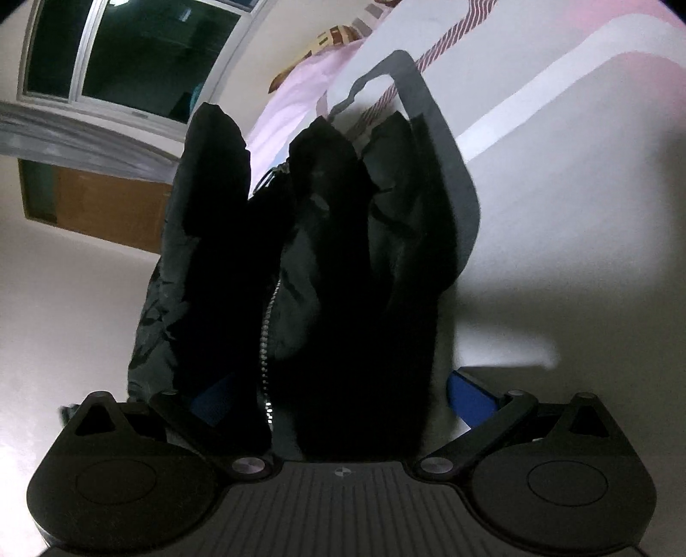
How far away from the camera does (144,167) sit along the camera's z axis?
4.937ft

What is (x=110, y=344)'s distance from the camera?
190.2cm

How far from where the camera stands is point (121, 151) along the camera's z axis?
139.9 cm

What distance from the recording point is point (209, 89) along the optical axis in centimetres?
135.4

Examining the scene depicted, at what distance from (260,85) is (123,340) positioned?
6.590ft

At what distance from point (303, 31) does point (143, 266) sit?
218.9 cm

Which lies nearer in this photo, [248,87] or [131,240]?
[248,87]

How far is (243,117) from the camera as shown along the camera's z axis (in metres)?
1.527

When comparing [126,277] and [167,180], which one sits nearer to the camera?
[167,180]

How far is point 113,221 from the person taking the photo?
6.366ft

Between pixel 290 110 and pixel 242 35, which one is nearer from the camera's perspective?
pixel 290 110

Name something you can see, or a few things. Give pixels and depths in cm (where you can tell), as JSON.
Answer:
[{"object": "jacket", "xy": [326, 257]}, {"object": "wooden door", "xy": [107, 206], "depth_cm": 179.2}, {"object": "window", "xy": [120, 56]}]

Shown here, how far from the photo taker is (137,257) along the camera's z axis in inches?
90.81

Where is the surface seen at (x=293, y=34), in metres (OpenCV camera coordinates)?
(-0.265, -1.251, 1.154)

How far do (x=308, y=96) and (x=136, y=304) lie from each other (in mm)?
2403

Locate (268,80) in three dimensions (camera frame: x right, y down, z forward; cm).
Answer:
(-41.6, -110.8, 135.8)

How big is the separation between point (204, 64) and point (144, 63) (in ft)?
1.211

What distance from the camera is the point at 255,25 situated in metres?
1.090
